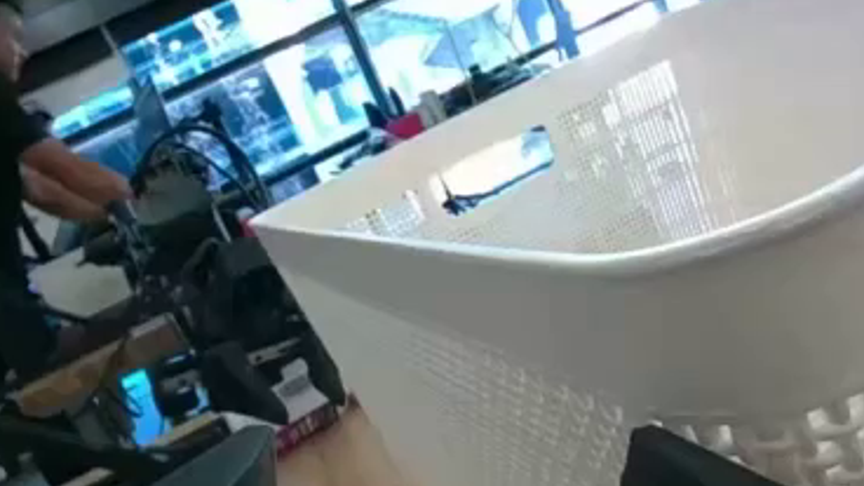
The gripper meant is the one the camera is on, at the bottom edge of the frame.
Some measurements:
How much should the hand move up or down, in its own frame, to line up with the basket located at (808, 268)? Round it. up: 3 centimeters
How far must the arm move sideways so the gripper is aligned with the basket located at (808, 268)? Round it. right: 4 centimeters
